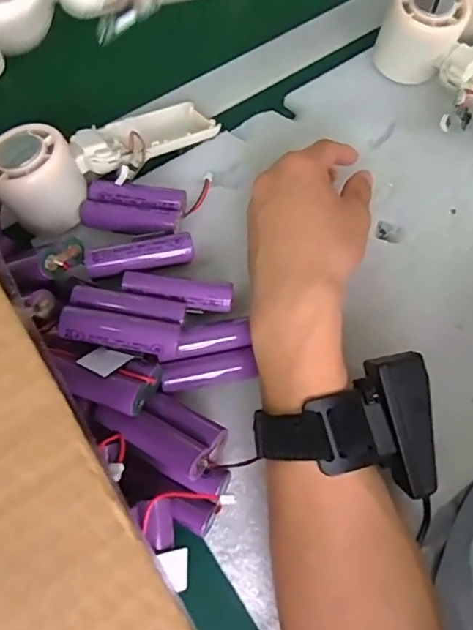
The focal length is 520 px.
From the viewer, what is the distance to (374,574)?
235 millimetres

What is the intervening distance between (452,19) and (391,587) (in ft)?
1.195

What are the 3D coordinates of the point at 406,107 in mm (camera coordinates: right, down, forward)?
(132, -162, 402)

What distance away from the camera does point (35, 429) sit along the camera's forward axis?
16.4 cm

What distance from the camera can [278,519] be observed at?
0.864ft

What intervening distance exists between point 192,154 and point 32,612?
0.309 metres

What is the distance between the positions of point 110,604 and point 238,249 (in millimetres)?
241

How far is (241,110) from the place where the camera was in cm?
40.7

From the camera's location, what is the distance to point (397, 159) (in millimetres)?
383

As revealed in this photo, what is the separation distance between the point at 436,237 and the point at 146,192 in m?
0.203

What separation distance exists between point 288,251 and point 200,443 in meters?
0.108

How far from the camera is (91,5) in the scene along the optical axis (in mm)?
277

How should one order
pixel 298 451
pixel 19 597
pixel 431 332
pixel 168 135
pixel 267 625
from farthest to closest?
pixel 168 135 > pixel 431 332 > pixel 267 625 > pixel 298 451 > pixel 19 597

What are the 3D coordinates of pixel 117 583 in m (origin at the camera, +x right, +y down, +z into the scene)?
(-0.034, 0.076, 0.151)

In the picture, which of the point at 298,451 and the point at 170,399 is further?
the point at 170,399

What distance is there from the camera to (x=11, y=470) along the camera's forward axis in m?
0.158

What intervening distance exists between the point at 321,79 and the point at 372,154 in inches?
3.16

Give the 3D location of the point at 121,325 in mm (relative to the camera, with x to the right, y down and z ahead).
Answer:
(-63, 5, 281)

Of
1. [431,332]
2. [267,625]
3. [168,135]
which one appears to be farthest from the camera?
[168,135]

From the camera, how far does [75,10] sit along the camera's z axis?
0.277 metres

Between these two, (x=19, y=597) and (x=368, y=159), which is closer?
(x=19, y=597)

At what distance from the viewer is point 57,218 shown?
33.4 cm
